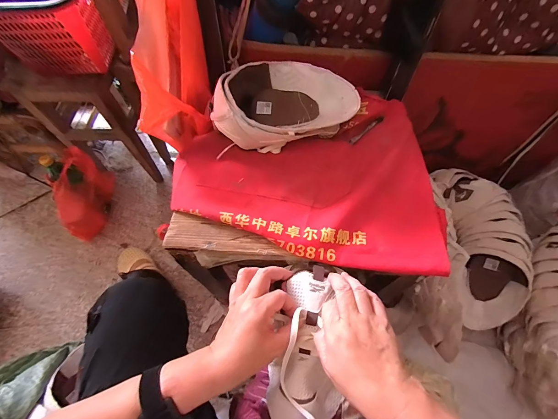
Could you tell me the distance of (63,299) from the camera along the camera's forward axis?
29.49 inches

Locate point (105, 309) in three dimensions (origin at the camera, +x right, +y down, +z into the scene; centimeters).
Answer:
(-24.7, 14.1, 38.7)

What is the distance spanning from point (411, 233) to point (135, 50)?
0.493 metres

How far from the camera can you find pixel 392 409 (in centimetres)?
26.2

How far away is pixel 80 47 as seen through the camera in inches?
24.13

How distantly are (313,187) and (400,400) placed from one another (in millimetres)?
300

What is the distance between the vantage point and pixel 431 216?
1.382ft

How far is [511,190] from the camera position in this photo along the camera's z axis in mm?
875

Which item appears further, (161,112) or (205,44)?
(205,44)

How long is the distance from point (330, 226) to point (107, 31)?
69.9 cm

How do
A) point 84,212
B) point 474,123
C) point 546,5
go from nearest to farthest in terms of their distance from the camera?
point 546,5
point 474,123
point 84,212

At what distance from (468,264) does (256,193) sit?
0.607 meters

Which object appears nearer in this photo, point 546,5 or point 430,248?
point 430,248

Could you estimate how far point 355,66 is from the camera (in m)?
0.539

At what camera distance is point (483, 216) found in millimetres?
659

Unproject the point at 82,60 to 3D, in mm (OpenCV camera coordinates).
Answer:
(-464, -352, 644)

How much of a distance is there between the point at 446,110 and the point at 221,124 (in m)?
0.530

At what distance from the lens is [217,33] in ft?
1.553

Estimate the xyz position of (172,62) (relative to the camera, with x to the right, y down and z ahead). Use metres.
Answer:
(-0.194, -0.267, 0.497)

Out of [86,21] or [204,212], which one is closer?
[204,212]

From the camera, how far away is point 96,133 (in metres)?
0.845

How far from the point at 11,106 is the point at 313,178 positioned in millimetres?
922

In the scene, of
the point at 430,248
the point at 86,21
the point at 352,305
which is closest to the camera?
the point at 352,305
